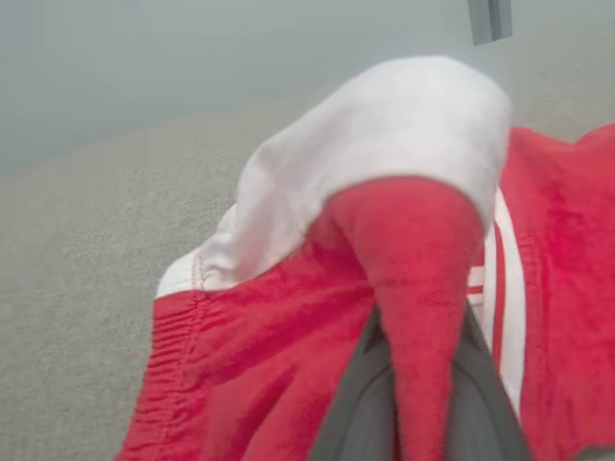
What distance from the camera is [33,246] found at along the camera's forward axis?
36.4cm

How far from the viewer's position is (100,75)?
30.08 inches

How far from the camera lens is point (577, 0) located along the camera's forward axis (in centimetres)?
61.8

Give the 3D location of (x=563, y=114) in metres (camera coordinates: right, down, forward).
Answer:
(0.163, -0.076, 0.267)

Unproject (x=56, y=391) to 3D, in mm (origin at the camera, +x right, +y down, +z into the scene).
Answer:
(-116, 76, 241)

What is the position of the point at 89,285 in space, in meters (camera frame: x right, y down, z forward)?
(-0.123, 0.032, 0.296)

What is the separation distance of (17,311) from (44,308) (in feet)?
0.069

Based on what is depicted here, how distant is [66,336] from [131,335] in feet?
0.140

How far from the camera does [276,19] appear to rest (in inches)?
27.22

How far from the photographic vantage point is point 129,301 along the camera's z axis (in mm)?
268

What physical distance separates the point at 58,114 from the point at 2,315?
1.938 ft

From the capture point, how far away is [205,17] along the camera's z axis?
0.700 meters

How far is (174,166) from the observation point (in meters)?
0.390

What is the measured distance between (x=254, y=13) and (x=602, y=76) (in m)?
0.527

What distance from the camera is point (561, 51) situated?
343mm

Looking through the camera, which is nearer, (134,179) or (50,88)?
(134,179)

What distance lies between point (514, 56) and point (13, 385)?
40.1 centimetres

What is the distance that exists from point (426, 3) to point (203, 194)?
50.8 centimetres

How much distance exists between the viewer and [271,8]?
2.238 ft
